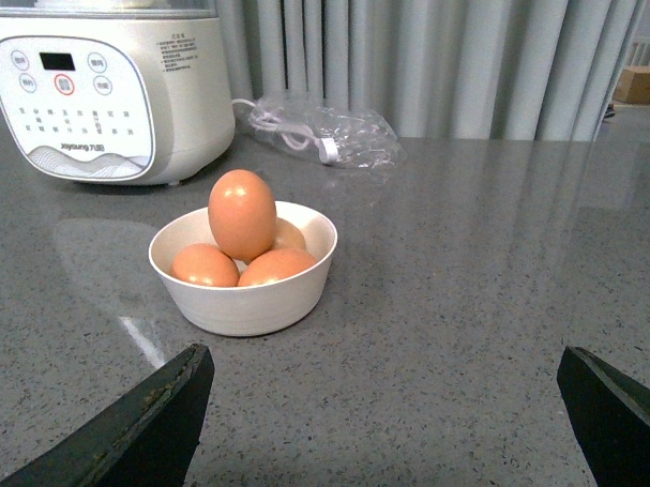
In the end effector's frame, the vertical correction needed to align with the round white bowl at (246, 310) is 74 millimetres down.
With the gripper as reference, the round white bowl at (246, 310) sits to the left.
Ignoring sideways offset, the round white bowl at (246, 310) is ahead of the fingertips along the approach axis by 118 millimetres.
